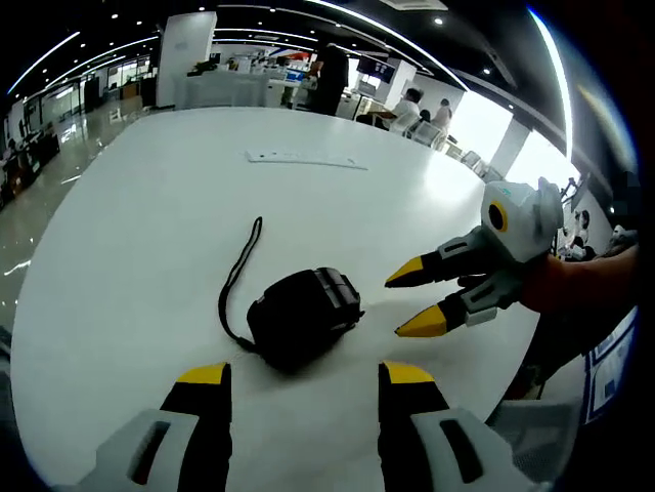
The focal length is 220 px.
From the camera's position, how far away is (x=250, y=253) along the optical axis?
25.1 centimetres

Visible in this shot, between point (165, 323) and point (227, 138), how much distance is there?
0.470 meters

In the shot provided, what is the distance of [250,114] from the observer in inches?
25.14

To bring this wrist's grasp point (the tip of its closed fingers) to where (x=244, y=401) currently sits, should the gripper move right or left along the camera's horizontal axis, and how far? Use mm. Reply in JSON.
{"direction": "left", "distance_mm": 64}

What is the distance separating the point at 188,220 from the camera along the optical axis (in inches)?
10.27

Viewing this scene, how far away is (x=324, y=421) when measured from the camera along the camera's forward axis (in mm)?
152

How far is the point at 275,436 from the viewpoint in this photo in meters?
0.135

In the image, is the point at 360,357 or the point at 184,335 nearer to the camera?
the point at 184,335

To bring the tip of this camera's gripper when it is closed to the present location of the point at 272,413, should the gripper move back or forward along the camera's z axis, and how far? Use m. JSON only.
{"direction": "forward", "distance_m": 0.033}

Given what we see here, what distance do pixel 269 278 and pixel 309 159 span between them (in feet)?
1.072

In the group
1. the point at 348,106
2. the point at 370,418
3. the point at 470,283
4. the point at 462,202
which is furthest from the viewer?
the point at 348,106

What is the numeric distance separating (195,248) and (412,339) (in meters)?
0.282

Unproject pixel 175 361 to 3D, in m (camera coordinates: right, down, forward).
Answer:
(-0.128, 0.093, 0.153)

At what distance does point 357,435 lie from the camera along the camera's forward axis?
0.147 metres

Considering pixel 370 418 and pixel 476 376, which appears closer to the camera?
pixel 370 418

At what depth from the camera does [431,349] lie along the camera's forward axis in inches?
8.60

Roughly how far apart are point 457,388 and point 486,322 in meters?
0.144

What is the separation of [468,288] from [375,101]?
448.7 centimetres

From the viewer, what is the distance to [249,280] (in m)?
0.228

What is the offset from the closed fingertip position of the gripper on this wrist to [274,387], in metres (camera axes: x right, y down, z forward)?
(-0.039, 0.054, 0.049)

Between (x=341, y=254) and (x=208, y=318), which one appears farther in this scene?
(x=341, y=254)

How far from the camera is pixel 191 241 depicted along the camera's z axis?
0.792 ft

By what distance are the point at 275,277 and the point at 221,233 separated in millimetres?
96

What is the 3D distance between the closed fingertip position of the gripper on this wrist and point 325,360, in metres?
0.084

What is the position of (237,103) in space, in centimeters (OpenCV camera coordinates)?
(-35.0, -71.2, 75.2)

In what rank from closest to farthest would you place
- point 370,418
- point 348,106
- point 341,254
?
point 370,418
point 341,254
point 348,106

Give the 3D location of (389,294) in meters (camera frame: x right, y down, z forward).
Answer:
(0.093, 0.044, 0.258)
